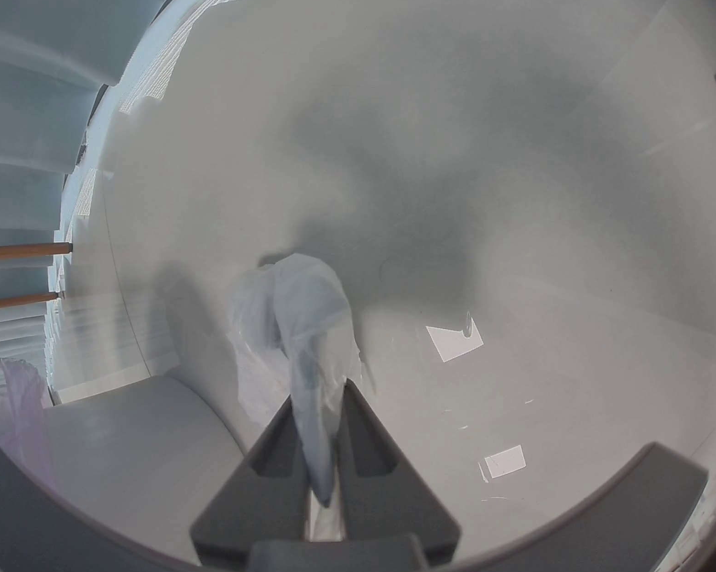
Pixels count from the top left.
closest to cam between the spot at (466,437) and the spot at (208,388)?
spot at (466,437)
What's the depth to the spot at (435,95), in inches? Digits only.
4.5
For this image, determine the depth of the spot at (323,246). Measure in inches. Digits only.
5.7
